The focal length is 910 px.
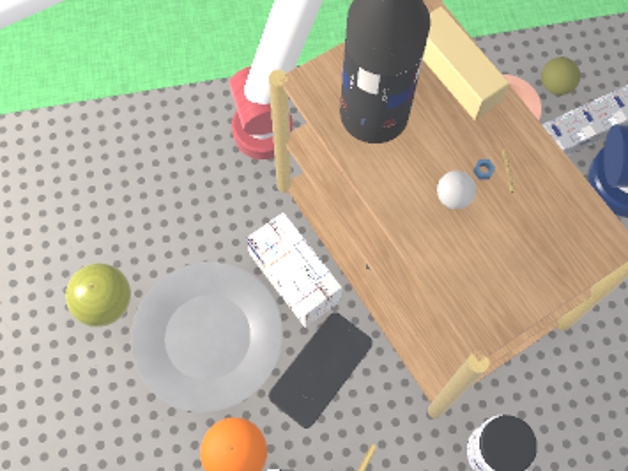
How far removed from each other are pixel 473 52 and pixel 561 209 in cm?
19.2

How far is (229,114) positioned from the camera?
1336mm

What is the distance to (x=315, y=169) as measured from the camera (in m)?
1.131

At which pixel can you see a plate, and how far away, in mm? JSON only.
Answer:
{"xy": [206, 337], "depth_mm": 1224}

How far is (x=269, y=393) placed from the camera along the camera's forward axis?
119.7cm

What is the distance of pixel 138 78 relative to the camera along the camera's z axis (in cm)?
226.0

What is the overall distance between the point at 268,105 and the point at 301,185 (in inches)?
5.86

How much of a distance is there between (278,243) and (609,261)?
0.439 metres

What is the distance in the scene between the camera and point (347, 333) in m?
1.223

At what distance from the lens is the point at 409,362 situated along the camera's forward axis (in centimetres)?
121.0

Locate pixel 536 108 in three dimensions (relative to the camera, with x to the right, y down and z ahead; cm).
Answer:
(32.8, -18.6, 131.7)

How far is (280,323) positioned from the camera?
1.217 m

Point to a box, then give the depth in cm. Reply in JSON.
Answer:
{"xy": [607, 112], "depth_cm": 129.9}

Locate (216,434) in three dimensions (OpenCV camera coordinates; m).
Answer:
(-0.117, 0.238, 1.120)

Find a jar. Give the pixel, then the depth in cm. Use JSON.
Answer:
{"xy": [501, 448], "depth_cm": 109.2}

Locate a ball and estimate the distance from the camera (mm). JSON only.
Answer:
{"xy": [561, 77], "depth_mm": 1303}

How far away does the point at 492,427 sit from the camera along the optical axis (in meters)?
1.100
